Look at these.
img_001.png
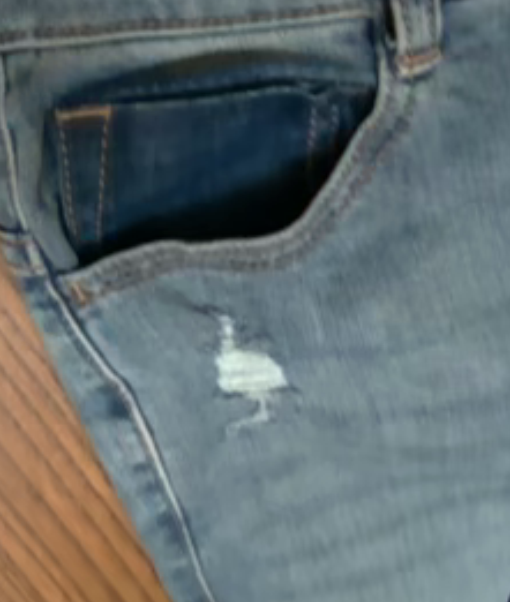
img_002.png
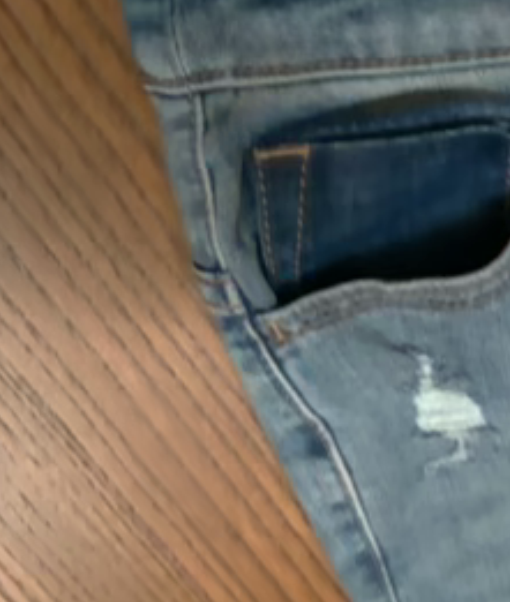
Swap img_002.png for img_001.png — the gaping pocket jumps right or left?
left
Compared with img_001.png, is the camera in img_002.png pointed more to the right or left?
left
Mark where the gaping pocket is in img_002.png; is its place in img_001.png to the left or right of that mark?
left
